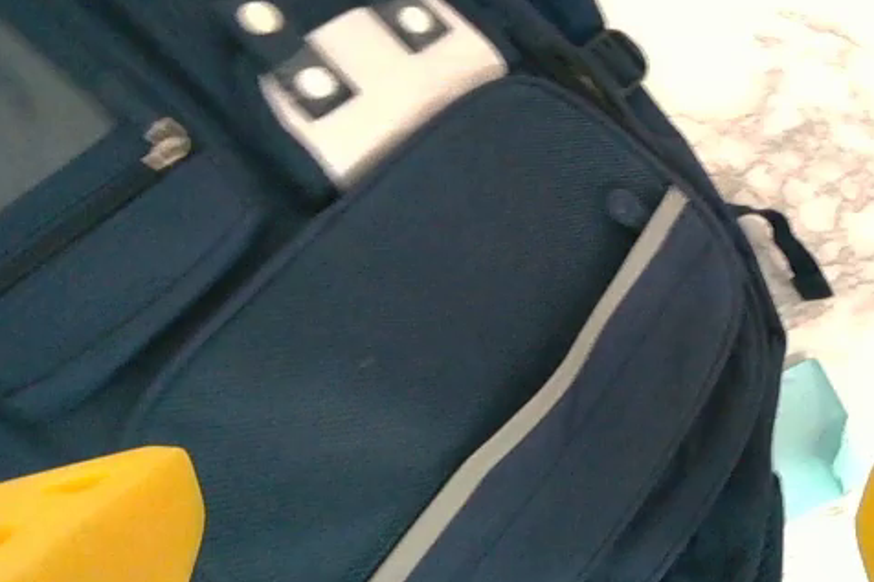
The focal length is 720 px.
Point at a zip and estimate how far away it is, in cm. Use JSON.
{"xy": [48, 224], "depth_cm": 26.5}
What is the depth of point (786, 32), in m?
0.505
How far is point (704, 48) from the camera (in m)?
0.476
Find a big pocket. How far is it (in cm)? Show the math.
Pixel: (491, 439)
Edge pixels: (298, 240), (610, 544)
Span in the image = sqrt((610 - 298)^2 + (544 - 240)^2) = 436 px
True span: about 16.7 cm
Distance = focal length * true span / span in the image = 720 * 16.7 / 436 = 27.6 cm
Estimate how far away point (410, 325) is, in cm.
27.9
